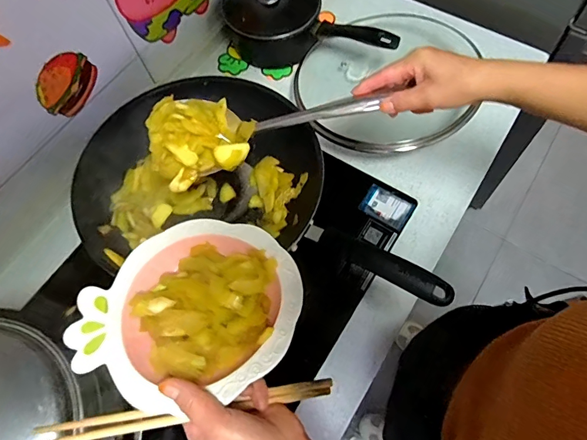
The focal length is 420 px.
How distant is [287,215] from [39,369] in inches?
13.33

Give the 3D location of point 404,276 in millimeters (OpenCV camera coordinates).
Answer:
(126, 64, 472)

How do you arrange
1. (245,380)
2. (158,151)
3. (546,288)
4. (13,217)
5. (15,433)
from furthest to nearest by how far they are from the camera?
(546,288), (13,217), (158,151), (15,433), (245,380)

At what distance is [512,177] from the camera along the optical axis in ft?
5.147

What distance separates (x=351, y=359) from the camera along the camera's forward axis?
0.627 m

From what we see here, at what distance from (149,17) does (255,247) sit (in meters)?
0.513

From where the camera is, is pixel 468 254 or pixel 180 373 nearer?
pixel 180 373

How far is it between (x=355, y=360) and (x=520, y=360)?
0.992ft

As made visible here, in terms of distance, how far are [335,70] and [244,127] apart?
376mm

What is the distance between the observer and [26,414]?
1.399 ft

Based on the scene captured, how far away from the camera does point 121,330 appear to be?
1.285ft

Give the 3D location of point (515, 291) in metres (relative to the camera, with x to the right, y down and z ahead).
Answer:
(0.791, 0.254, 1.472)

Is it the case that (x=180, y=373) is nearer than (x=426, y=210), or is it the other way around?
(x=180, y=373)

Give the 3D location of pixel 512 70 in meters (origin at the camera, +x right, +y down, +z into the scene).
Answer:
(0.211, -0.145, 0.389)

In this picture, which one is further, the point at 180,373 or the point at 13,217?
the point at 13,217

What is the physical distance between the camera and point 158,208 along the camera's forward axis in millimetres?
632

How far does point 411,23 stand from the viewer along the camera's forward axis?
0.825 metres

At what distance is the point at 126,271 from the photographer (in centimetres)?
42.4

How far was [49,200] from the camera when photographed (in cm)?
71.0

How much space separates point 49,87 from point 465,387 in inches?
26.64

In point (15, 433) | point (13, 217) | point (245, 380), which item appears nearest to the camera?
point (245, 380)

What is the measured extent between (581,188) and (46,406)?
5.612 ft

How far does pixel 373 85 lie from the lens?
1.494ft
